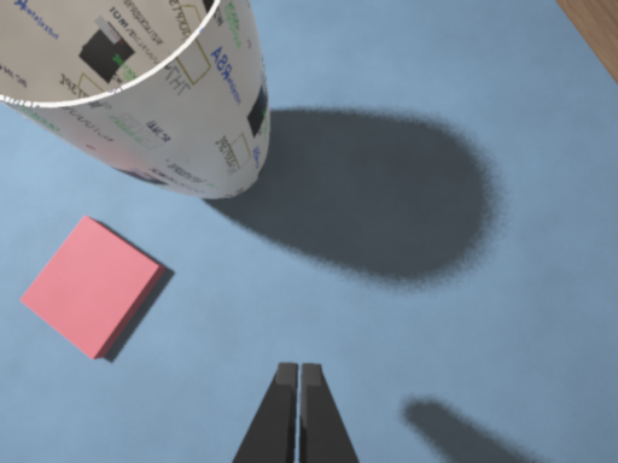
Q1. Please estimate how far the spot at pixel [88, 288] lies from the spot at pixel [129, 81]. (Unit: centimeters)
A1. 11.6

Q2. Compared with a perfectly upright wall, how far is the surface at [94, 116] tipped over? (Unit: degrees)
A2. 0

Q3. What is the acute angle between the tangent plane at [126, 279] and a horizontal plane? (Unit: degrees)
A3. 0

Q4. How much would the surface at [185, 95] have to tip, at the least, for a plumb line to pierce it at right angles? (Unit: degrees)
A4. 90

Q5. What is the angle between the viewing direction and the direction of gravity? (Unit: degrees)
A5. 16

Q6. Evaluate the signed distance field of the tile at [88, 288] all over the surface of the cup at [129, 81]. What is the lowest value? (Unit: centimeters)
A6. 4.2

